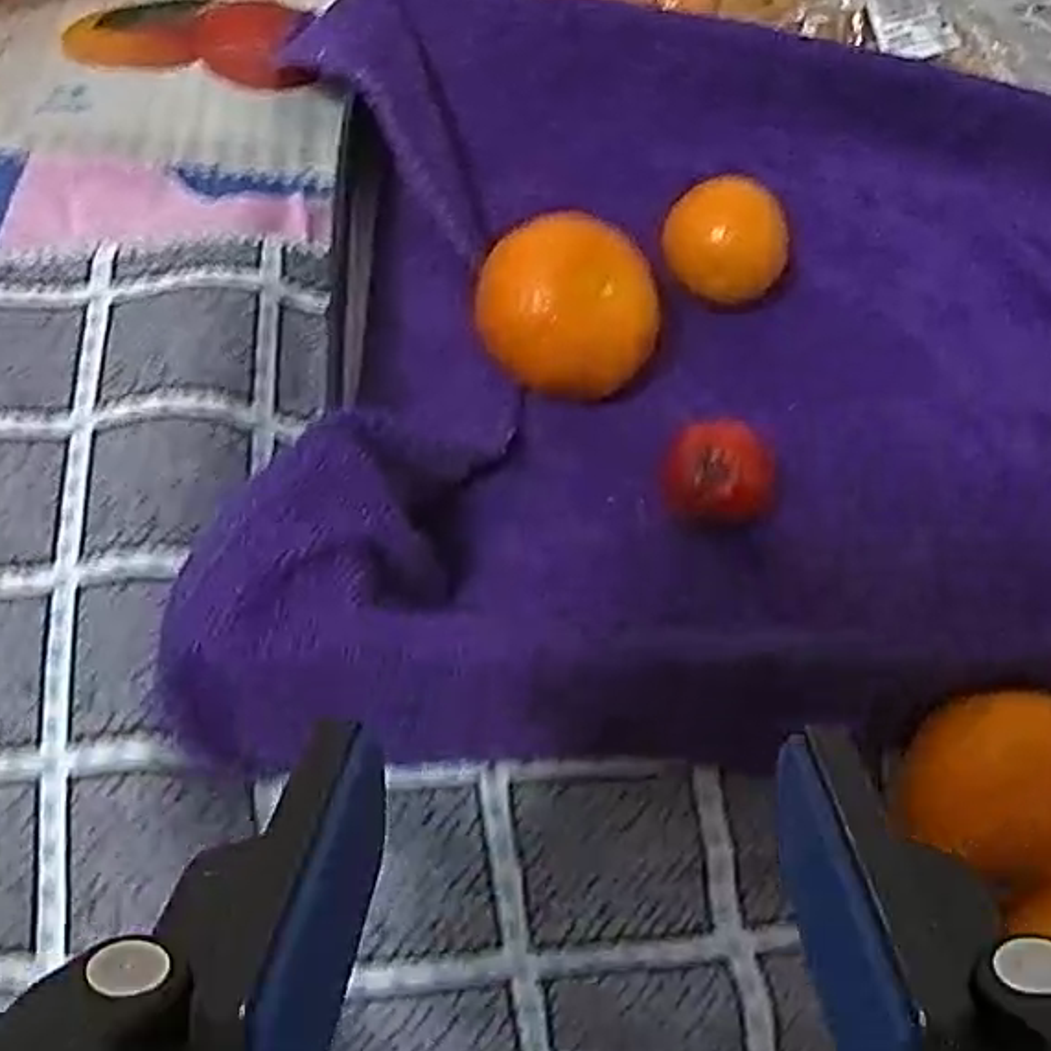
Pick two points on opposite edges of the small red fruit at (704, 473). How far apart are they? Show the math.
Actual size ≈ 2.4 cm
Edge pixels: (661, 473), (773, 473)
Size in the image = 773 - 661 = 112 px
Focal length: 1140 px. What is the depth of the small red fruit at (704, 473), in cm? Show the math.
Depth = focal length × actual size / size in the image = 1140 × 2.4 / 112 = 24.4 cm
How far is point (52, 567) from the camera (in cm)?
20.5
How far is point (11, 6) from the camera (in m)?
0.305
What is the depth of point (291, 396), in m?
0.244
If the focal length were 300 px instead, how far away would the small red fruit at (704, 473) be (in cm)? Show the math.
Depth = focal length × actual size / size in the image = 300 × 2.4 / 112 = 6.4 cm
